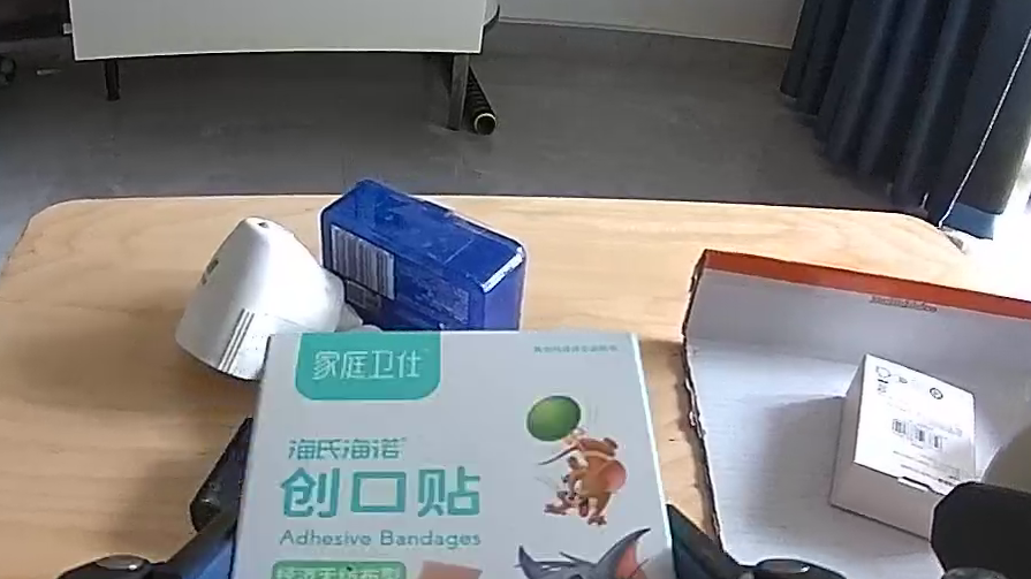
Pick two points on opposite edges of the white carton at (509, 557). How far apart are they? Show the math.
Actual size ≈ 6.4 cm
Opposite edges: (236, 557), (669, 557)
Size in pixels = 669 - 236 = 433 px
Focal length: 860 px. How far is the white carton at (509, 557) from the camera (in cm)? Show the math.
Depth = focal length · actual size / size in pixels = 860 · 6.4 / 433 = 12.7 cm
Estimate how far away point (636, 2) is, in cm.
161.6
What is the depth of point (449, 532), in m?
0.125
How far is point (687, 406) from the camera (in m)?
0.362
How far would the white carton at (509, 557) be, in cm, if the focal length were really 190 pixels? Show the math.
Depth = focal length · actual size / size in pixels = 190 · 6.4 / 433 = 2.8 cm
